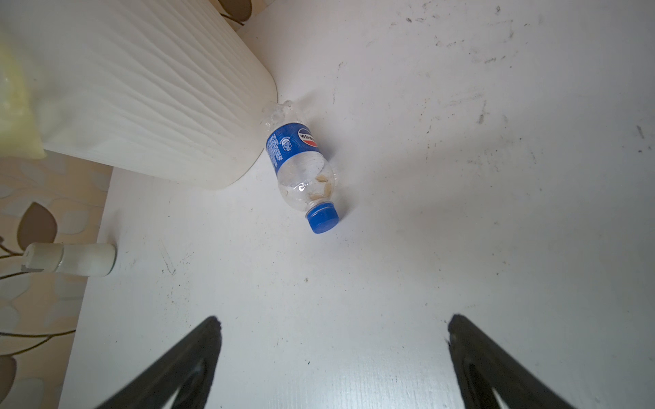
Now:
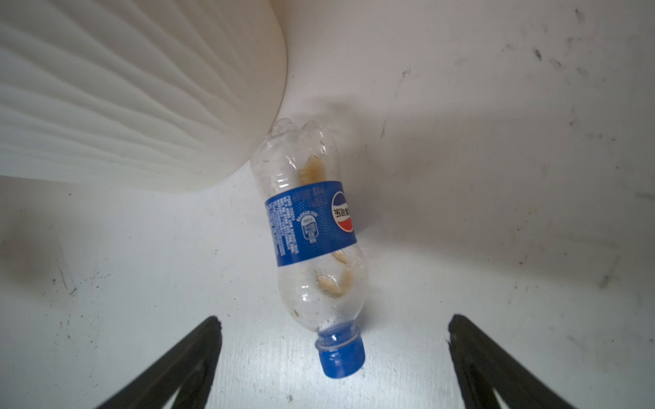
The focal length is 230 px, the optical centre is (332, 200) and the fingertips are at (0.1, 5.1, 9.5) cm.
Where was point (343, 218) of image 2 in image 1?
[308, 139]
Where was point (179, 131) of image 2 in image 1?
[220, 126]
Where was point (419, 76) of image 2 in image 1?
[348, 63]
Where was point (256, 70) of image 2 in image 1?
[255, 92]
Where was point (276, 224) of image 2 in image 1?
[271, 152]
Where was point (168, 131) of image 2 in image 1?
[214, 126]
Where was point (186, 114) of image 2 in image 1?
[221, 115]
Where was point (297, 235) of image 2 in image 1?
[280, 150]
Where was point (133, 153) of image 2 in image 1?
[199, 140]
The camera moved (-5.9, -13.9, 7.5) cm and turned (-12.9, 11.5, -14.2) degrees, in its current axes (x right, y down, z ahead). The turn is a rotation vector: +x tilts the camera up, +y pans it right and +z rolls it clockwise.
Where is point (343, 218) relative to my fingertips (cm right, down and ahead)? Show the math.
Match in image 1: (308, 139)
Lens distortion: small
With the camera's turn undone = (308, 139) rotated by (12.9, -11.5, 14.2) degrees = (280, 65)
Parallax in y = 65 − 218 = -153 px
Pixels from centre = 65 − 200 = -135 px
Depth = (focal length × move down − pixels from centre × move ahead) ÷ parallax = (230 × (-13.9) − (-135) × 7.5) ÷ (-153) = (-3197 − (-1012.5)) ÷ (-153) = -2184.5 ÷ (-153) = 14.3 cm
Right of the camera = (x − centre x) × depth ÷ focal length = (343 − 332) × 14.3 ÷ 230 = 0.7 cm
Down from the camera = (y − centre y) × depth ÷ focal length = (218 − 200) × 14.3 ÷ 230 = 1.1 cm
From the fingertips = (right, down, depth) − fingertips = (0.7, 1.1, 14.3) − (0.1, 5.1, 9.5) = (0.6, -4.0, 4.8) cm
Would the fingertips close on that exact spot? no
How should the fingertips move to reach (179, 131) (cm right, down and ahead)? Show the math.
Match in image 1: (220, 126)
Lens distortion: small
With the camera's turn undone = (220, 126) rotated by (12.9, -11.5, 14.2) degrees = (172, 8)
Parallax in y = 8 − 131 = -123 px
Pixels from centre = 8 − 200 = -192 px
Depth = (focal length × move down − pixels from centre × move ahead) ÷ parallax = (230 × (-13.9) − (-192) × 7.5) ÷ (-123) = (-3197 − (-1440)) ÷ (-123) = -1757 ÷ (-123) = 14.3 cm
Right of the camera ≈ -9.6 cm
Down from the camera ≈ -4.0 cm
From the fingertips = (right, down, depth) − fingertips = (-9.6, -4.0, 14.3) − (0.1, 5.1, 9.5) = (-9.7, -9.1, 4.8) cm
Would the fingertips close on that exact spot? no
